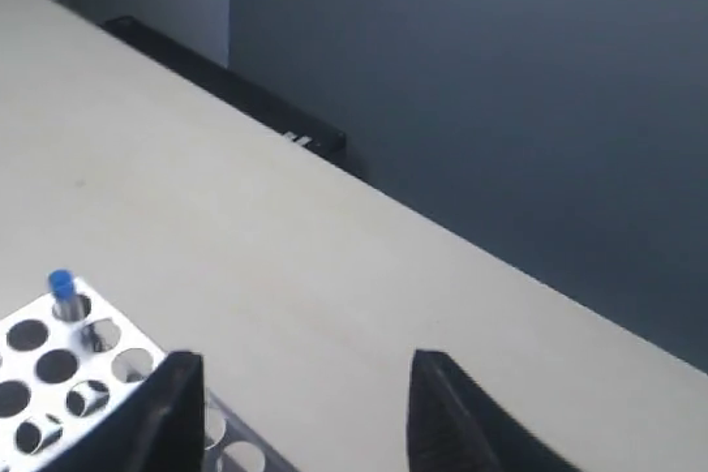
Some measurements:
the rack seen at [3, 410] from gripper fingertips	23.9 centimeters
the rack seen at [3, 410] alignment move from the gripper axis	left: 14.2 centimeters and down: 11.5 centimeters
